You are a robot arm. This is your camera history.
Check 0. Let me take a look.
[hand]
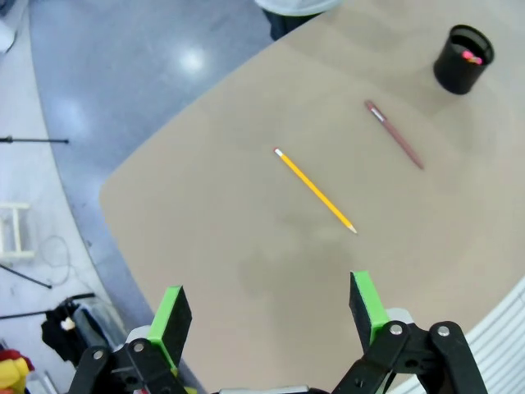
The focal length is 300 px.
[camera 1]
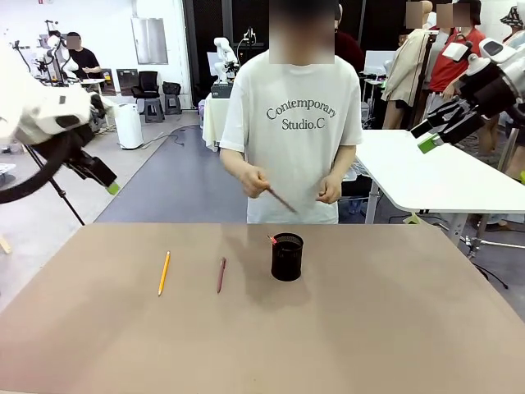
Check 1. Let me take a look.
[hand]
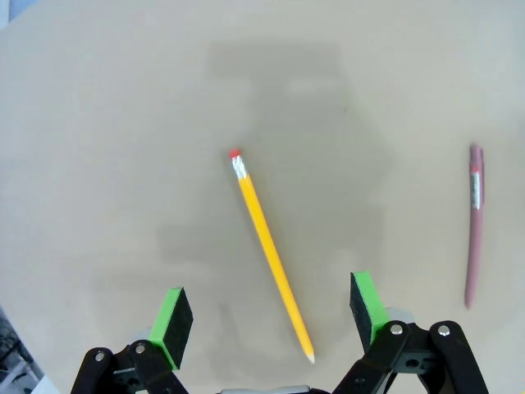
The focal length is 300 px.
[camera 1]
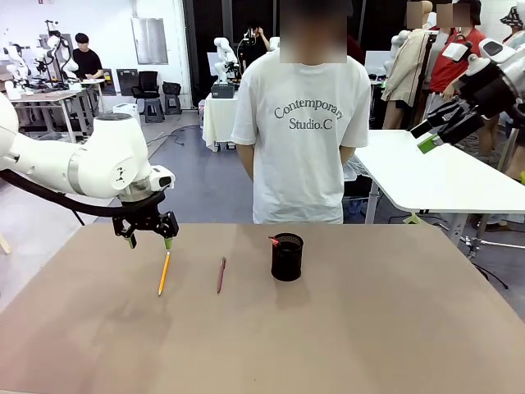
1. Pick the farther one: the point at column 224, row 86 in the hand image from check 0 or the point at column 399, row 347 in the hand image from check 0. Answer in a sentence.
Of the point at column 224, row 86 in the hand image from check 0 and the point at column 399, row 347 in the hand image from check 0, the camera is farther from the point at column 224, row 86 in the hand image from check 0.
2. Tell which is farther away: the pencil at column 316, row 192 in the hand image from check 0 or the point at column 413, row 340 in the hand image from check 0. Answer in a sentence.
As for the pencil at column 316, row 192 in the hand image from check 0 and the point at column 413, row 340 in the hand image from check 0, the farther away is the pencil at column 316, row 192 in the hand image from check 0.
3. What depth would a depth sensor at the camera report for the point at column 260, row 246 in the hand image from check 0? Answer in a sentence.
The range from the camera to the point at column 260, row 246 in the hand image from check 0 is 46.2 cm.
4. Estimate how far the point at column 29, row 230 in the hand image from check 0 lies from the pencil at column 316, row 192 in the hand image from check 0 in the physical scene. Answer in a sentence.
The vector from the pencil at column 316, row 192 in the hand image from check 0 to the point at column 29, row 230 in the hand image from check 0 has a length of 241.1 cm.
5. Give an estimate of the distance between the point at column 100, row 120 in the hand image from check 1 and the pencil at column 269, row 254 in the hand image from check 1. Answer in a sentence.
Going straight from the point at column 100, row 120 in the hand image from check 1 to the pencil at column 269, row 254 in the hand image from check 1 covers 15.3 cm.
